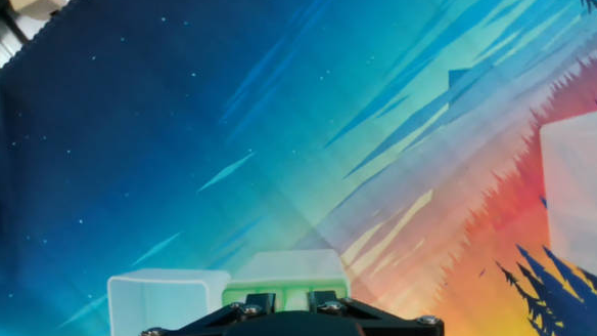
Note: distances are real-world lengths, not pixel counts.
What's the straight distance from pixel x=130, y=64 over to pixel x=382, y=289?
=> 32.1 centimetres.
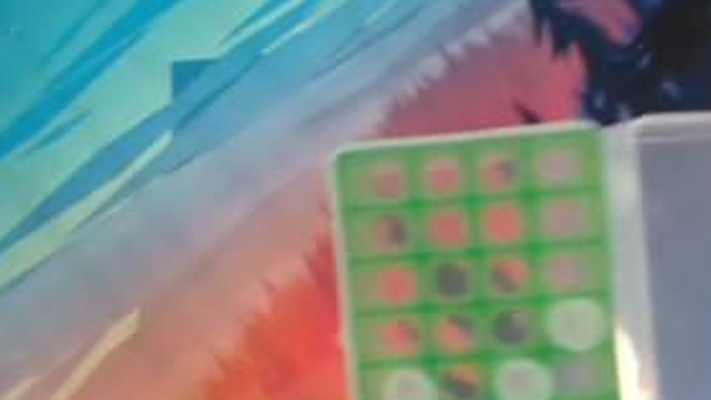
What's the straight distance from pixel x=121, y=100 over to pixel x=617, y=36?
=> 21.6 centimetres.
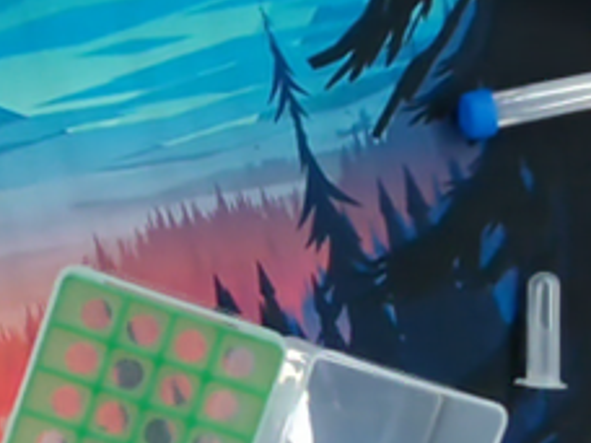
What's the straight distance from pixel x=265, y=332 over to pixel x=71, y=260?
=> 15.3 centimetres.
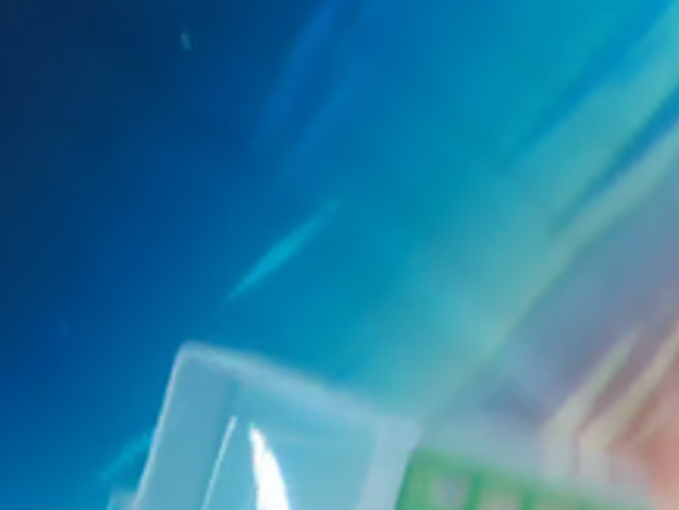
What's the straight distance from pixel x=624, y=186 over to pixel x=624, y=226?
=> 1.7 centimetres.
